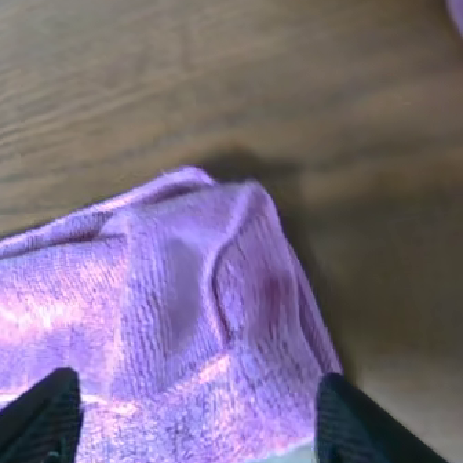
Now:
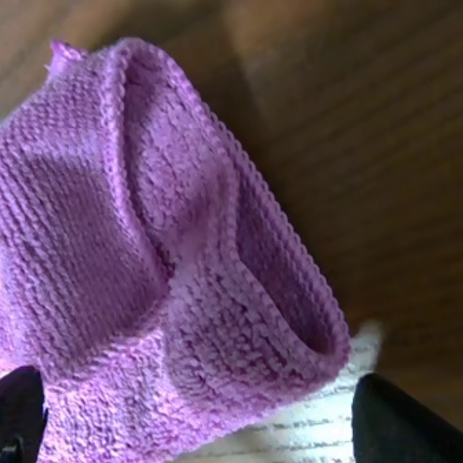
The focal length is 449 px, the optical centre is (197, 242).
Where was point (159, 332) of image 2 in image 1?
[210, 377]
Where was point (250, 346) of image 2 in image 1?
[298, 393]
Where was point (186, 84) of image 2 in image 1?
[276, 218]
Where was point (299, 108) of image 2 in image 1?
[338, 247]
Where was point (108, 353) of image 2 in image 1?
[175, 386]
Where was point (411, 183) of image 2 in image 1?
[402, 310]
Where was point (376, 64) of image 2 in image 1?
[391, 235]
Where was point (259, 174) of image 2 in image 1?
[306, 282]
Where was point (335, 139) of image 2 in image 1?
[358, 272]
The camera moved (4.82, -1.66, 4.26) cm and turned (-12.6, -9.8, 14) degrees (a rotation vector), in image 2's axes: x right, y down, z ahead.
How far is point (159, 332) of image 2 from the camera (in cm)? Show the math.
In image 1: (210, 377)
Lens distortion: small
Corrected for the turn = (210, 377) rotated by (12.6, 9.8, -14) degrees = (306, 261)
Shift in x = 306 − 159 = 147 px
Pixels from centre = 306 − 197 = 109 px
Depth = (focal length × move right − pixels from centre × move ahead) ÷ shift = (449 × 4.82 − 109 × 4.26) ÷ 147 = (2164.18 − 464.34) ÷ 147 = 1699.84 ÷ 147 = 11.6 cm
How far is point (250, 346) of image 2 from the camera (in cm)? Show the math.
In image 1: (298, 393)
Lens distortion: small
Corrected for the turn = (298, 393) rotated by (12.6, 9.8, -14) degrees = (399, 257)
Shift in x = 399 − 250 = 149 px
Pixels from centre = 399 − 197 = 202 px
Depth = (focal length × move right − pixels from centre × move ahead) ÷ shift = (449 × 4.82 − 202 × 4.26) ÷ 149 = (2164.18 − 860.52) ÷ 149 = 1303.66 ÷ 149 = 8.7 cm
